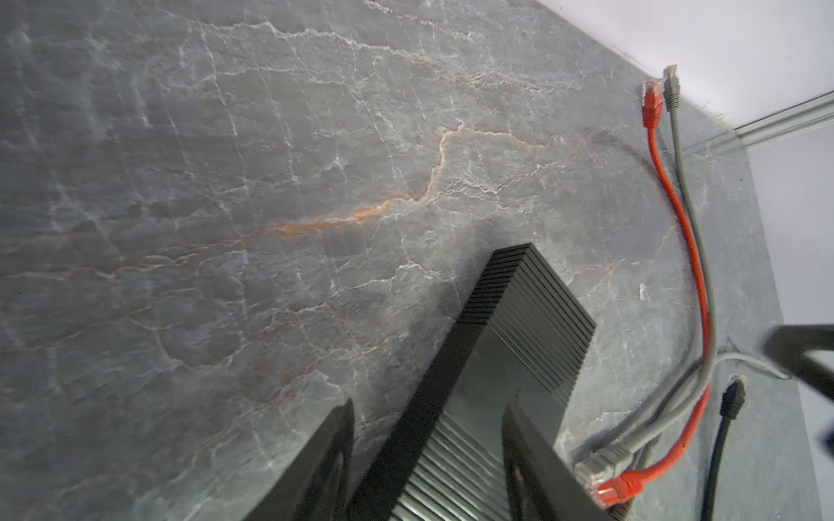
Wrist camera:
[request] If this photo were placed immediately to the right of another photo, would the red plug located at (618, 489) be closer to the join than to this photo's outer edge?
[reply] no
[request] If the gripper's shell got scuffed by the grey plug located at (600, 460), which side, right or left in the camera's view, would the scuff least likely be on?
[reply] left
